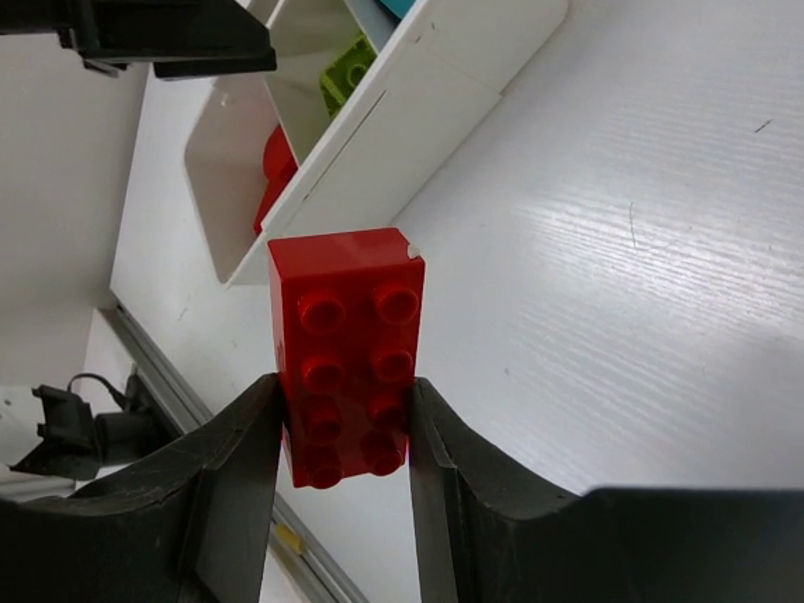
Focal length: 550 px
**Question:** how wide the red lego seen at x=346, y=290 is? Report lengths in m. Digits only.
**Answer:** 0.032

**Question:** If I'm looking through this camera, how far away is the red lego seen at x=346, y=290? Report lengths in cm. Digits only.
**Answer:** 11.6

